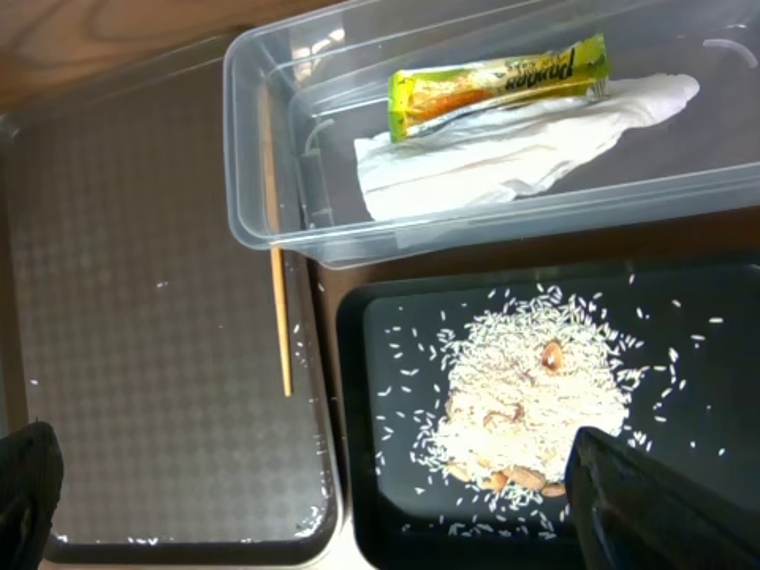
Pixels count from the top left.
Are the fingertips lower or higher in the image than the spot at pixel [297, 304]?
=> Lower
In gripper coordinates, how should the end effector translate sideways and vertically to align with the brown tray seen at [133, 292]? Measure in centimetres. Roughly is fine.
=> Left: 15 cm, then down: 11 cm
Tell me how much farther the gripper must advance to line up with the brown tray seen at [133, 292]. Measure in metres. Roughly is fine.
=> Around 0.32 m
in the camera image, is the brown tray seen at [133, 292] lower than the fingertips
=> No
